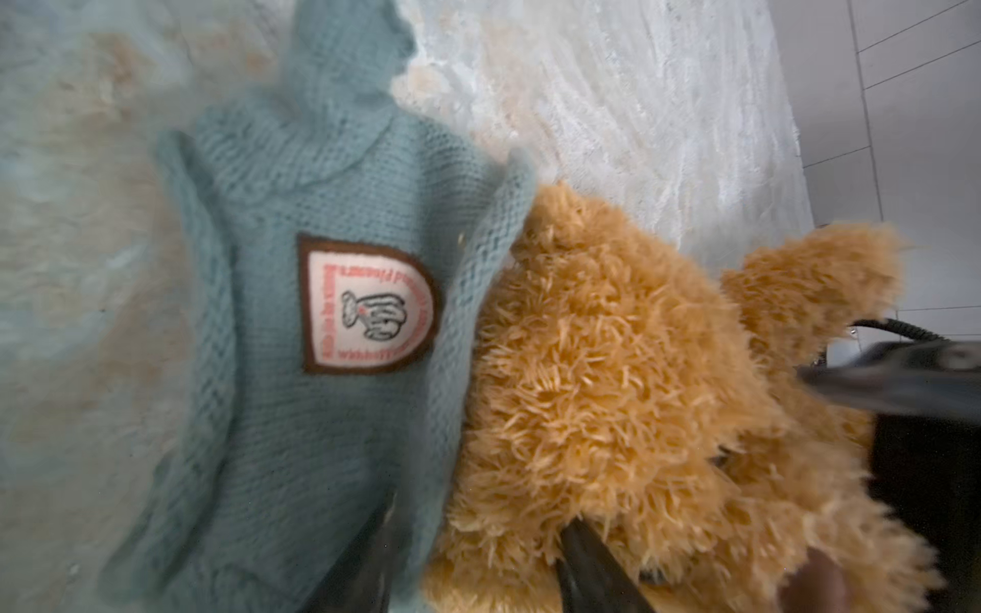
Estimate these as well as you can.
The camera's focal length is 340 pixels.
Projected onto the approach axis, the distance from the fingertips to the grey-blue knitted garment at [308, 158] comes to three centimetres.
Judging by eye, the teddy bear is eight centimetres from the camera.
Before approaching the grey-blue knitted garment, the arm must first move four centimetres left and eight centimetres up.
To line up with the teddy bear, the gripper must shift right.
